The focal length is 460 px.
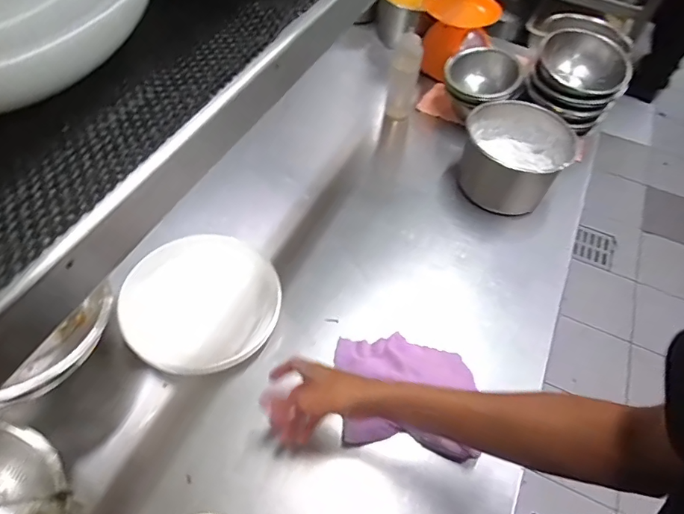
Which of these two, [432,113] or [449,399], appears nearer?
[449,399]

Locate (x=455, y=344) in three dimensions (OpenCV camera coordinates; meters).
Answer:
(0.191, 0.146, 0.779)

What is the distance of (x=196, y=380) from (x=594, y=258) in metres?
1.781

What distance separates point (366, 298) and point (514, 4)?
144.6 cm

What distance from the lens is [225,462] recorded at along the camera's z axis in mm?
601

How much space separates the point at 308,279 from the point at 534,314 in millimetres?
376

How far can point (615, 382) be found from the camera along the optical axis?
5.028ft

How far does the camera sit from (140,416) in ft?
2.040

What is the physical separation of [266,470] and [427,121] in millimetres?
775

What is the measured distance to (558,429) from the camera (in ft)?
1.444

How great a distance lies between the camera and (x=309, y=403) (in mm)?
515

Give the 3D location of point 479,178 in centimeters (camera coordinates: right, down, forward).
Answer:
(27.0, -15.3, 91.2)

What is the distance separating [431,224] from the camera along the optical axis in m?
0.854

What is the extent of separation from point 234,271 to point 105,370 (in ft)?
0.731

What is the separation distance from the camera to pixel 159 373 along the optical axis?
65.1cm

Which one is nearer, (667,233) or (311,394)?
(311,394)

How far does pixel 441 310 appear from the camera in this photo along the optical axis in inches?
30.80

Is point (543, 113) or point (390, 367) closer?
point (390, 367)

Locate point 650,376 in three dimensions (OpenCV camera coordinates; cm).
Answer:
(107.1, 41.3, 161.2)

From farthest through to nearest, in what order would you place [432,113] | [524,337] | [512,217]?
[432,113] > [512,217] > [524,337]

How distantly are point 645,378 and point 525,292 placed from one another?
117.9 cm

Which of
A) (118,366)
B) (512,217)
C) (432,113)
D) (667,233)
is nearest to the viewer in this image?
(118,366)

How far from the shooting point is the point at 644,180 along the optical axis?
216.1 centimetres
